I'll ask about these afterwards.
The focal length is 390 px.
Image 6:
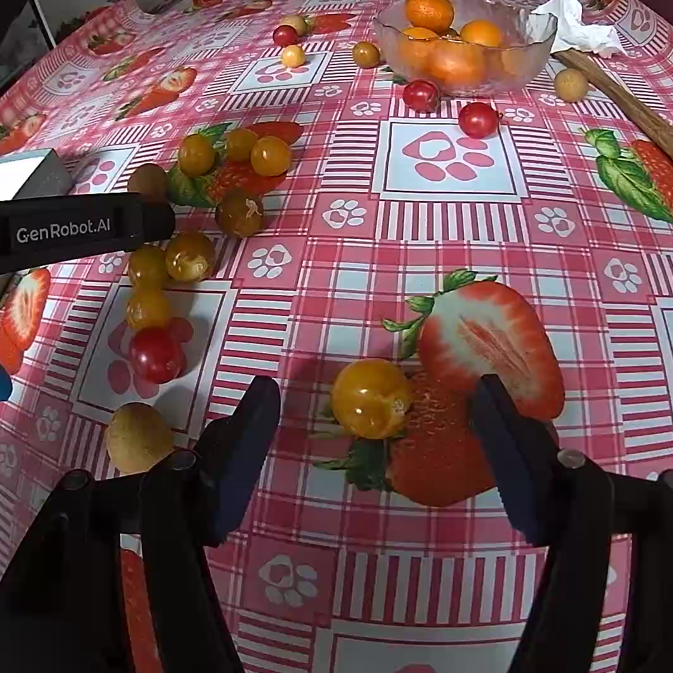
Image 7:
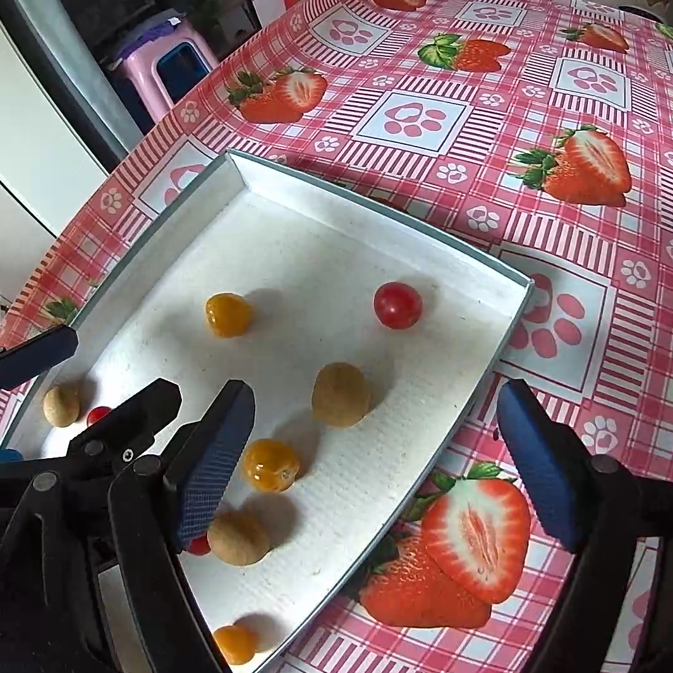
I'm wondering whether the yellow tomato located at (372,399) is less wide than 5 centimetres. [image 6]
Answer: yes
